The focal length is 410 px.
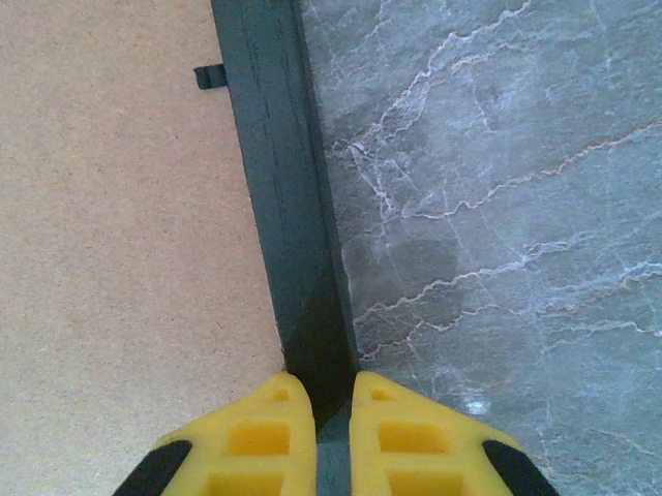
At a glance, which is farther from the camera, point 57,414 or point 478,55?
point 57,414

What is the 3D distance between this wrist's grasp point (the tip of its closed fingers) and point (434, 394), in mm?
28

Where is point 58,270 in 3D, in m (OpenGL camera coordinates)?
(-0.071, -0.007, -0.103)

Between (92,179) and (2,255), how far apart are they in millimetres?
33

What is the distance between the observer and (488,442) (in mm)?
63

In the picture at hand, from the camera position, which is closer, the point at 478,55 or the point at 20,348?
the point at 478,55

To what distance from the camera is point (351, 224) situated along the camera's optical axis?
96mm

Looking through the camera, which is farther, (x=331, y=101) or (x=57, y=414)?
(x=57, y=414)

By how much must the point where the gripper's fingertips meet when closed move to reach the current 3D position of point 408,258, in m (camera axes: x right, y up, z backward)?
(0.017, 0.032, -0.004)

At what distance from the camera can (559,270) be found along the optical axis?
0.095 metres

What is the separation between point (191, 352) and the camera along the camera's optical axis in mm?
106

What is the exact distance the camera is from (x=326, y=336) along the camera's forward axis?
9.0 centimetres

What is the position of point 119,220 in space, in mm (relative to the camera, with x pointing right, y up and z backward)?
(-53, 6, -99)

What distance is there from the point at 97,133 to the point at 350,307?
7.3cm

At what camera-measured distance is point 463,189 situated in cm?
9.3

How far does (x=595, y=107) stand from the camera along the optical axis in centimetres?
8.7

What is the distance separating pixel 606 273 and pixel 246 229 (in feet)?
0.283

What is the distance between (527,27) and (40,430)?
0.161 meters

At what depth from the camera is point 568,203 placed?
9.2 cm

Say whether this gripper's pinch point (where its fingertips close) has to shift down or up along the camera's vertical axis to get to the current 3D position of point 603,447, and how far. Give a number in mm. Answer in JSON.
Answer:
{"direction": "down", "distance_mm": 18}

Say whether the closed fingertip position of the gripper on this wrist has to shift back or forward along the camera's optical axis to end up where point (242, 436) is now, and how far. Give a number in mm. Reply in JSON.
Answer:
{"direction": "back", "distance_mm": 23}

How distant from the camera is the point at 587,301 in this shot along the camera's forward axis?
97mm

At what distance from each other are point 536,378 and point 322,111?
3.33 inches

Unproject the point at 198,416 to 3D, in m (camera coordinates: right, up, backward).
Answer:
(-0.038, -0.047, -0.110)
